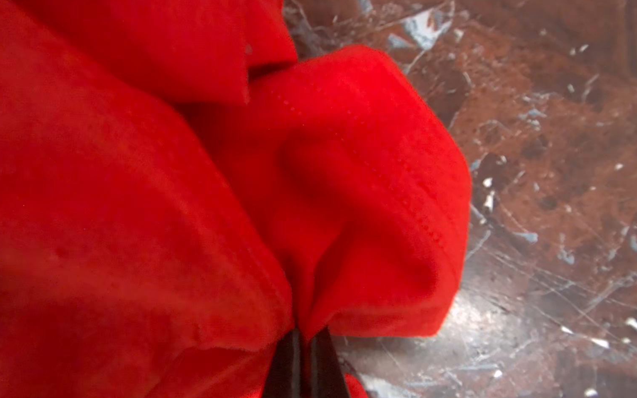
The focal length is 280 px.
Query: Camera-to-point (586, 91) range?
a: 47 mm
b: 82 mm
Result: b: 82 mm
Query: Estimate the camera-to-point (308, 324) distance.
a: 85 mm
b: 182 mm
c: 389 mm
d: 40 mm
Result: a: 85 mm
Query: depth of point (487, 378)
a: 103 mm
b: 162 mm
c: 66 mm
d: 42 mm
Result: a: 103 mm
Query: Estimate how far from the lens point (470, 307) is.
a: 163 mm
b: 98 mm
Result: b: 98 mm
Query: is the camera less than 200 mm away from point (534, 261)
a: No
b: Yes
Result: b: Yes
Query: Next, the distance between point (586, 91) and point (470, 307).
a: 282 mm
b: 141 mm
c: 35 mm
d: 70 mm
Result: d: 70 mm
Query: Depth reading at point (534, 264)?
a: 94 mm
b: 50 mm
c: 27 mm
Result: a: 94 mm
